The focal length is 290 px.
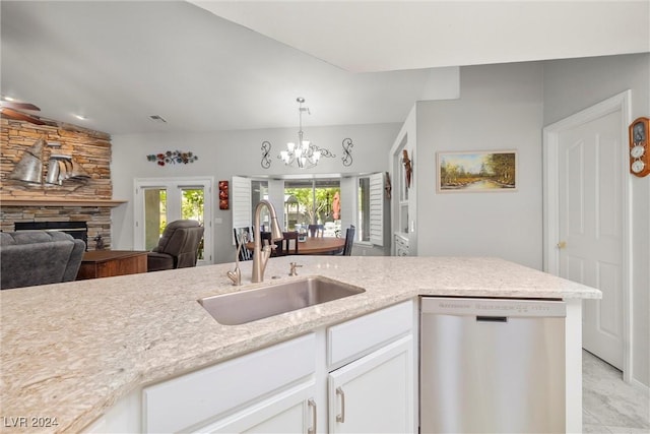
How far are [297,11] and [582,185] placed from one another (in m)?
2.63

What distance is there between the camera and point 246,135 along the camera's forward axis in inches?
224

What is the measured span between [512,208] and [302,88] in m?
3.15

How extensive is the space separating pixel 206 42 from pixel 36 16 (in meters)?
1.79

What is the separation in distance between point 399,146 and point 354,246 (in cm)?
218

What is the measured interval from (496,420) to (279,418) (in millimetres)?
1038

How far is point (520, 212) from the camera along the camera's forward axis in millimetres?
2865

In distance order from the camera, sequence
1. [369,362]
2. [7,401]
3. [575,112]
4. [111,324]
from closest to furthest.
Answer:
[7,401]
[111,324]
[369,362]
[575,112]

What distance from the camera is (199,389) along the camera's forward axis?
2.29 ft

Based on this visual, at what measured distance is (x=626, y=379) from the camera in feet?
6.58

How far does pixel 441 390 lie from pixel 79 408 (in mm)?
1322

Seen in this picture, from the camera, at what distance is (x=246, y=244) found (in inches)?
151

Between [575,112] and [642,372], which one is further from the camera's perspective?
[575,112]

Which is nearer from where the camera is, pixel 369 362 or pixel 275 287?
pixel 369 362

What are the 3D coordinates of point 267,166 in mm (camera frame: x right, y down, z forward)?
(-1104, -977, 5625)

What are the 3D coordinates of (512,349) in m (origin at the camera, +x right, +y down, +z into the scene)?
(0.81, 0.57, 1.27)

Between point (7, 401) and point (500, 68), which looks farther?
point (500, 68)

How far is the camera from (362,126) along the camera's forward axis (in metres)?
5.36

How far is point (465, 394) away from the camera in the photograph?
130 centimetres

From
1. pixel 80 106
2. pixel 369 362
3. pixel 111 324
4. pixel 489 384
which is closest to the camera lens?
pixel 111 324

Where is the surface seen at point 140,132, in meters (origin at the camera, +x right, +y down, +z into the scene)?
(-3.76, -1.72, 5.96)

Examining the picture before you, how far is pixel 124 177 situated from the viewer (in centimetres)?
604

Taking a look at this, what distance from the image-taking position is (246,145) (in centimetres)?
568
